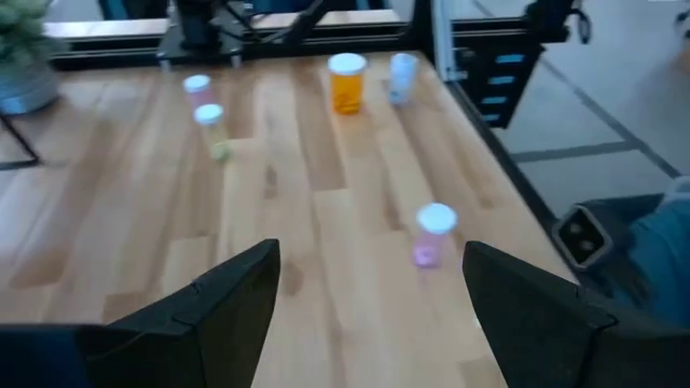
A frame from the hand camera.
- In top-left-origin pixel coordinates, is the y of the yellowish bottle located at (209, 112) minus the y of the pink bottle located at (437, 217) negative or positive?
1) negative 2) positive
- 1
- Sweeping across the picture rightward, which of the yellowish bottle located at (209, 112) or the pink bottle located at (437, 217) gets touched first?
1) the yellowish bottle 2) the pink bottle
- 1
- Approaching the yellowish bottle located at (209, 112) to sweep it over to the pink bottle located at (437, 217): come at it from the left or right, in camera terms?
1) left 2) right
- 1
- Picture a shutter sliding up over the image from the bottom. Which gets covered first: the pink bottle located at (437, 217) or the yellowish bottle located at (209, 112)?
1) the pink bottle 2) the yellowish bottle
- 1
